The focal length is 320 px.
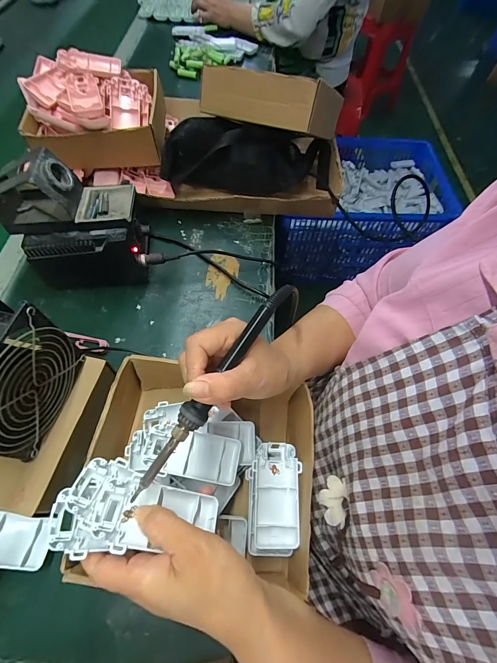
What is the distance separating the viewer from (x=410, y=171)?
52.37 inches

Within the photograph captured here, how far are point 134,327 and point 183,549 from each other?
1.008ft

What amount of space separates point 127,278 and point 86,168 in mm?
243

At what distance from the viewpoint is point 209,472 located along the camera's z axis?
1.047 ft

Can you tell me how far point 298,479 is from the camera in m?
0.330

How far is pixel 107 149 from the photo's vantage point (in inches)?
20.84

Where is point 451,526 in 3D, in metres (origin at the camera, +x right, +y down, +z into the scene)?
(0.129, 0.124, 0.201)

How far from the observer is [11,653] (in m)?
0.285

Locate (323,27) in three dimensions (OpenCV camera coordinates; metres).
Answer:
(0.218, -0.891, 0.925)

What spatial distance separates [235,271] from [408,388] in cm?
33.3

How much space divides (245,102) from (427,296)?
46.5cm

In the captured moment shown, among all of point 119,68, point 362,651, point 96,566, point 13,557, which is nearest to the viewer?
point 96,566

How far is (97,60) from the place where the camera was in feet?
1.760

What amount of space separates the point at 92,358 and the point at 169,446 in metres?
0.183

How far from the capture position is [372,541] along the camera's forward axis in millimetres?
241

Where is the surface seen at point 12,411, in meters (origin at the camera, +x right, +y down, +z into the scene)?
(-0.204, 0.069, 0.273)

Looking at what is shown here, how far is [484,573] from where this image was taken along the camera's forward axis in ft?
0.582

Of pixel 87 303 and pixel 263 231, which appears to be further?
pixel 263 231

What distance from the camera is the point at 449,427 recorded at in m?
0.221

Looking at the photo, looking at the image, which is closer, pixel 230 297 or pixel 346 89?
pixel 230 297

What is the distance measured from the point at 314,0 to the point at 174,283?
3.015 feet

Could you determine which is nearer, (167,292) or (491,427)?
(491,427)

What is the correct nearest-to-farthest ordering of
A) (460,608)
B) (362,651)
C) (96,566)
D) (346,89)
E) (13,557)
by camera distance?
(460,608) → (96,566) → (362,651) → (13,557) → (346,89)
